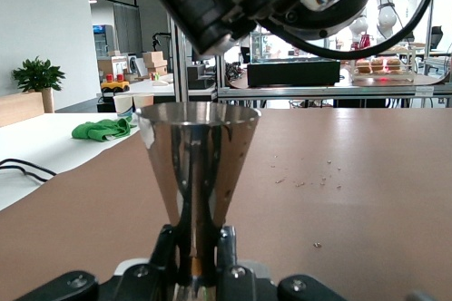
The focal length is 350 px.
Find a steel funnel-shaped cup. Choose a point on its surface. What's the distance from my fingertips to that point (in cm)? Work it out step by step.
Where the fingertips would meet: at (197, 258), depth ≈ 16.4 cm
Steel funnel-shaped cup: at (197, 141), depth ≈ 11.6 cm
Ahead = object depth − fingertip depth = 11.6 − 16.4 = -4.8 cm
Right of the fingertips ≈ 0.3 cm
Down from the fingertips ≈ -5.7 cm
Total distance = √(ahead² + right² + down²) = √((-4.8)² + 0.3² + (-5.7)²) = 7.5 cm
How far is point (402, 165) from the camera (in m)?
0.656
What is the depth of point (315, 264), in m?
0.379
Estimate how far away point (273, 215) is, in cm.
49.2
